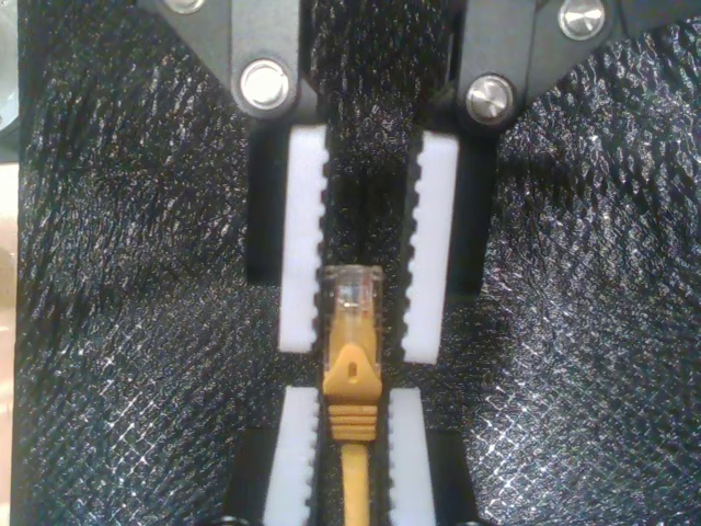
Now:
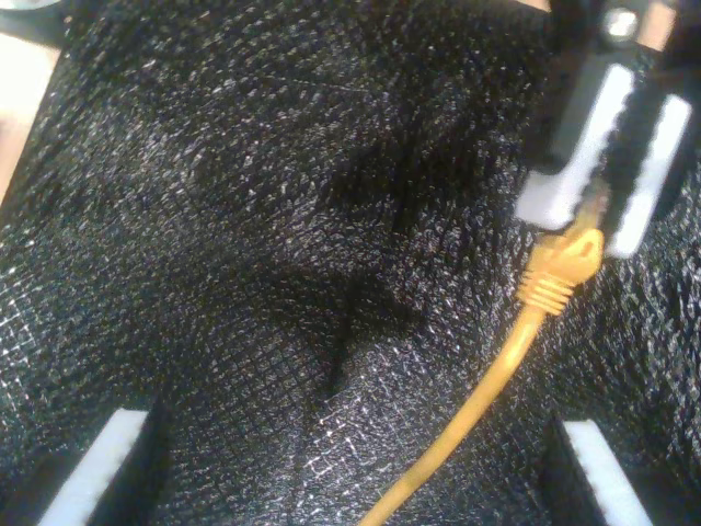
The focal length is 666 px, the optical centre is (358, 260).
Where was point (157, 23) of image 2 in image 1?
[91, 102]
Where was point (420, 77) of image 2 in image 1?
[371, 42]
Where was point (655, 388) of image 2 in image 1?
out of view
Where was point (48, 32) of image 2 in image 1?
out of view
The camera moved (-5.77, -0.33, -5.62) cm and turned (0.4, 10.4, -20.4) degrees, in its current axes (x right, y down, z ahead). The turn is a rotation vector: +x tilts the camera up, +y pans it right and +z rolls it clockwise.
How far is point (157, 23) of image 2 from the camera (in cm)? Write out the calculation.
In image 1: (91, 102)
Lens distortion: small
Without the rotation = (91, 102) rotated by (-0.4, -10.4, 20.4) degrees = (22, -19)
Disparity in x = 22 - 157 = -135 px
Pixels from centre = 22 - 358 = -336 px
Depth = (focal length * move right - pixels from centre * move ahead) / disparity = (666 * (-5.77) - (-336) * (-5.62)) / (-135) = (-3842.82 - 1888.32) / (-135) = -5731.14 / (-135) = 42.5 cm
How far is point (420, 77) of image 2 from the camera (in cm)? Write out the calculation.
In image 1: (371, 42)
Lens distortion: small
Without the rotation = (371, 42) rotated by (-0.4, -10.4, 20.4) degrees = (327, 43)
Disparity in x = 327 - 420 = -93 px
Pixels from centre = 327 - 358 = -31 px
Depth = (focal length * move right - pixels from centre * move ahead) / disparity = (666 * (-5.77) - (-31) * (-5.62)) / (-93) = (-3842.82 - 174.22) / (-93) = -4017.04 / (-93) = 43.2 cm
